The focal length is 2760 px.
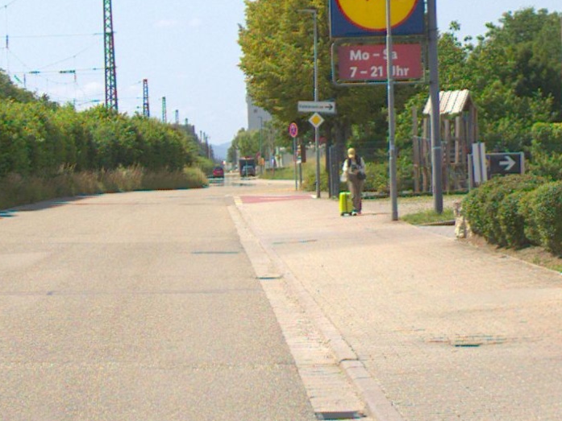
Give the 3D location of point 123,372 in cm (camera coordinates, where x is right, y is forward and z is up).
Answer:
(-108, 1890, -110)

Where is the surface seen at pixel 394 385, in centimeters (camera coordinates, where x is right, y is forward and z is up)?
(71, 1730, -109)

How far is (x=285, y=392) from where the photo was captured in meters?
17.3

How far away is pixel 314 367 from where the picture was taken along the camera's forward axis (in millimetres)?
19264

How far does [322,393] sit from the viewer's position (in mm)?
17305

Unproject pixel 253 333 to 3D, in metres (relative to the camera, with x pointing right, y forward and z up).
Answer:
(-0.23, 22.74, -1.01)

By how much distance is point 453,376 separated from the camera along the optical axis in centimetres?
1796

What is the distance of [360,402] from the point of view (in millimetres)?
16886

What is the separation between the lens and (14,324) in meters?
23.9

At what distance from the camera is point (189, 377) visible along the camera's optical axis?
60.6ft

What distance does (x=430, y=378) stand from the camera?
1782 centimetres

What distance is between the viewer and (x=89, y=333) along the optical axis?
22.8m
